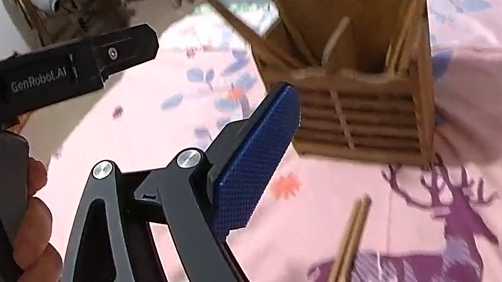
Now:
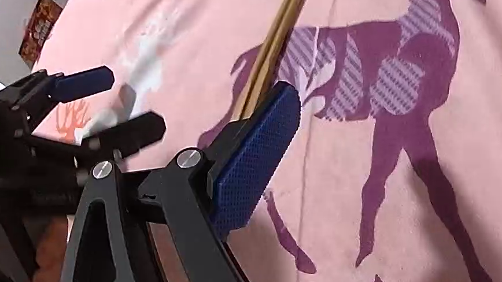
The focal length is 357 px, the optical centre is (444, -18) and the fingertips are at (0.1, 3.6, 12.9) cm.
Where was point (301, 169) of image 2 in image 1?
out of view
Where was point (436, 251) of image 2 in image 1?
out of view
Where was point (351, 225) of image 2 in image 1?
out of view
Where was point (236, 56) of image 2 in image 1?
[309, 265]
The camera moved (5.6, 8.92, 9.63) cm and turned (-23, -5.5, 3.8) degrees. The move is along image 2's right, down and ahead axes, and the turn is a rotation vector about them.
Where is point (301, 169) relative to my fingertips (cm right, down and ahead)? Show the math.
Same point in image 1: out of view, so can't triangulate
Estimated depth ~ 14.1 cm
Right of the camera ~ -6.7 cm
Down from the camera ~ 8.8 cm
Offset = (right, down, depth) - fingertips = (-6.7, 8.8, 14.1) - (0.1, 3.6, 12.9) = (-6.8, 5.2, 1.2) cm
Between the fingers? no
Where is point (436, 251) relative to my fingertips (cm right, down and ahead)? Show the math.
Same point in image 1: out of view, so can't triangulate
Estimated depth ~ 11.0 cm
Right of the camera ~ -0.3 cm
Down from the camera ~ 10.5 cm
Offset = (right, down, depth) - fingertips = (-0.3, 10.5, 11.0) - (0.1, 3.6, 12.9) = (-0.4, 6.9, -1.9) cm
Between the fingers? no
